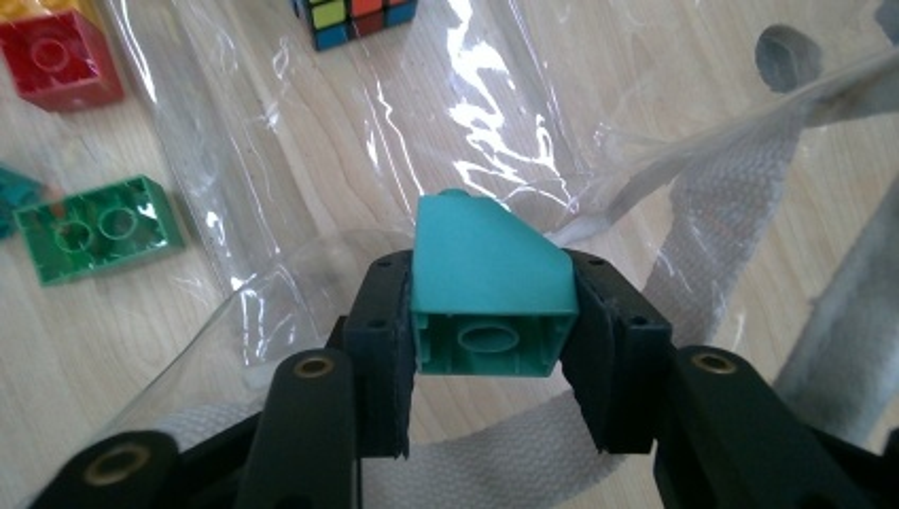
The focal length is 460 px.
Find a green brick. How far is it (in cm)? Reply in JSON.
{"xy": [107, 227], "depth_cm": 18.7}
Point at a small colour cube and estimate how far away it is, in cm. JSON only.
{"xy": [58, 56], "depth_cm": 18.9}
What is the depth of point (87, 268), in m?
0.18
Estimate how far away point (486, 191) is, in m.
0.24
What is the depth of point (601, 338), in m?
0.07
